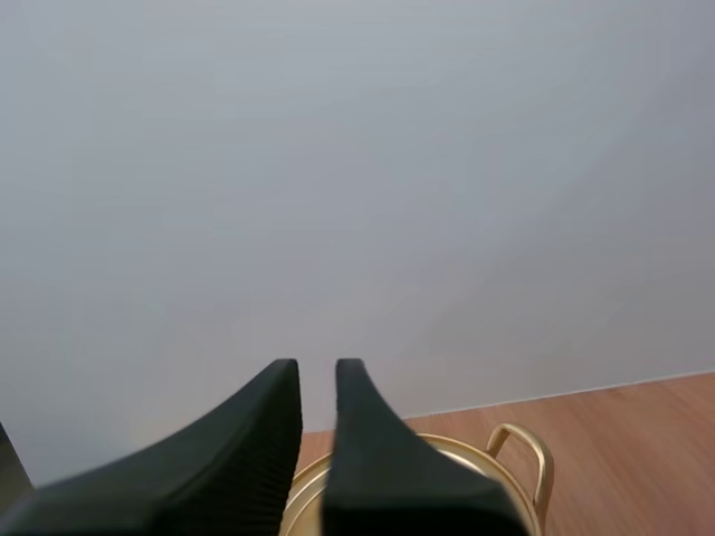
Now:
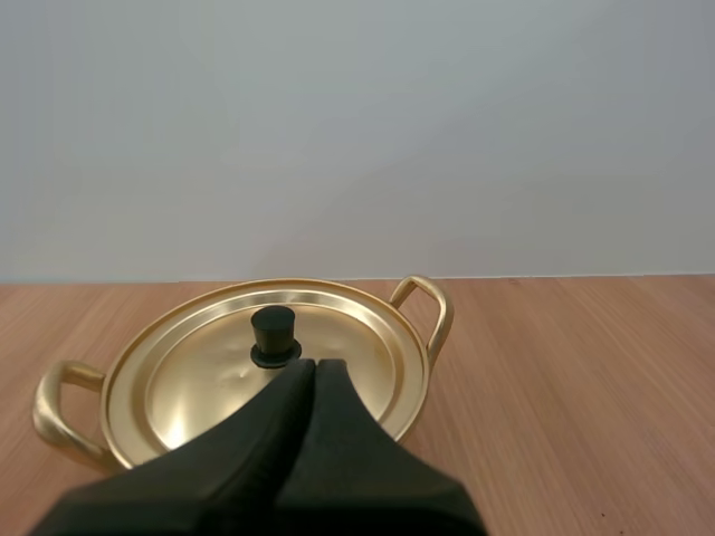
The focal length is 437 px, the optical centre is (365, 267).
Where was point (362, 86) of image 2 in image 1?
[424, 240]
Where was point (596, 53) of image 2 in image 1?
[637, 167]
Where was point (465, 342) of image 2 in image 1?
[575, 473]
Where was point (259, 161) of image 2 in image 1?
[344, 318]
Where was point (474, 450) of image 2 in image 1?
out of view
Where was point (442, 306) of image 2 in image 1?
[540, 456]
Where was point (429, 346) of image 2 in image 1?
[536, 501]
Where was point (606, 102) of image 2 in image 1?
[661, 206]
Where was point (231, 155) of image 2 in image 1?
[319, 318]
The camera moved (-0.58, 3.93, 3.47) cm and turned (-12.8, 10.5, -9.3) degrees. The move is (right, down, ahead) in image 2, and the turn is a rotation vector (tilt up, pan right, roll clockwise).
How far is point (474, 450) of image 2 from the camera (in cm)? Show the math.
Same point in image 1: out of view, so can't triangulate
Depth by eye ≈ 26.9 cm
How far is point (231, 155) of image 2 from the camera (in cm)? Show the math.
Same point in image 1: (319, 318)
Lens distortion: small
With the camera's turn undone = (319, 318) rotated by (12.8, -10.5, 9.3) degrees = (235, 205)
Disparity in y = 205 − 155 = 50 px
Pixels from centre = 205 − 267 = -62 px
Depth = (focal length × move down − pixels from centre × move ahead) / disparity = (437 × 3.93 − (-62) × 3.47) / 50 = (1717.41 − (-215.14)) / 50 = 1932.55 / 50 = 38.7 cm
